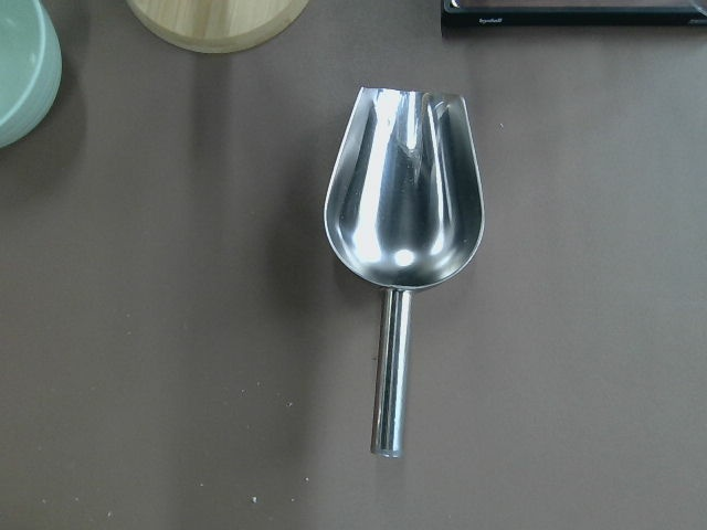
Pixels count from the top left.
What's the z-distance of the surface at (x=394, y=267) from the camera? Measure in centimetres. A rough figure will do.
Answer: 31 centimeters
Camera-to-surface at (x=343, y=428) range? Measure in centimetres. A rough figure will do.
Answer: 34 centimeters
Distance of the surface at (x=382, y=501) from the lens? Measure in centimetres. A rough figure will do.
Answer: 33 centimeters
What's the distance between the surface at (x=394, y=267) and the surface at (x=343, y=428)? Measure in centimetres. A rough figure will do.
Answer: 12 centimeters
